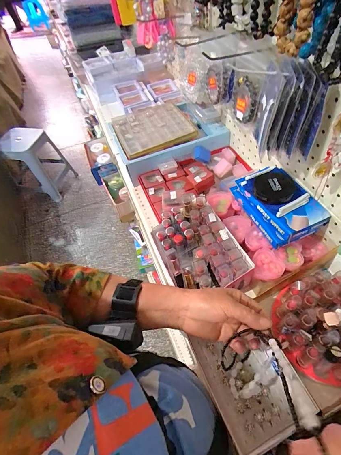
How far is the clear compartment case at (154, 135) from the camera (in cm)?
67.5
